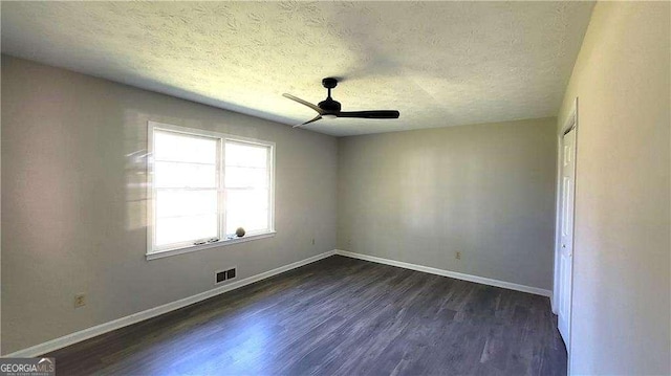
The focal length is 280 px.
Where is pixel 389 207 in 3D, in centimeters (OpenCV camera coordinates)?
(103, 38, 536)

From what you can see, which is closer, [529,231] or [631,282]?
[631,282]

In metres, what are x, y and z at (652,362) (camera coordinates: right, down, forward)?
(0.89, 0.49, 0.79)

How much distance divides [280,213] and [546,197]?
3.95m

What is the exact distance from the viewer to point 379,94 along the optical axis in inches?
121

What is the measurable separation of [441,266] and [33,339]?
4969mm

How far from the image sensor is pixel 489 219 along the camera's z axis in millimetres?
4359

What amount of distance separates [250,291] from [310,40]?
3.29 metres

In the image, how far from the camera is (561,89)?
2.79m

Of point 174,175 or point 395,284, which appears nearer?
point 174,175

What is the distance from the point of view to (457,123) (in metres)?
4.41

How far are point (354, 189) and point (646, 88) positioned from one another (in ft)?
16.3

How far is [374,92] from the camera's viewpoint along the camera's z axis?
9.87ft

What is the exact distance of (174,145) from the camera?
3.37 metres

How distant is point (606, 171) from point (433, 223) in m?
3.65

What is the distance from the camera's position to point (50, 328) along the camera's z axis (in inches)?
96.7

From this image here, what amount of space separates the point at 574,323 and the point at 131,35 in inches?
141

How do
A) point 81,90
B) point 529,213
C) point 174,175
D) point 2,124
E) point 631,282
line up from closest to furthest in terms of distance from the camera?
1. point 631,282
2. point 2,124
3. point 81,90
4. point 174,175
5. point 529,213

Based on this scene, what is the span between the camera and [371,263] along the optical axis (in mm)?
5410

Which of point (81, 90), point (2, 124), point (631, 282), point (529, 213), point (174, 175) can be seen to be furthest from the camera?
point (529, 213)

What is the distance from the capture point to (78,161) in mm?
2594

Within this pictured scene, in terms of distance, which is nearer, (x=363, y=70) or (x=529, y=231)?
(x=363, y=70)

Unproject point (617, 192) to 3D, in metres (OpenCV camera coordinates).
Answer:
(1.14, 0.02, 1.14)
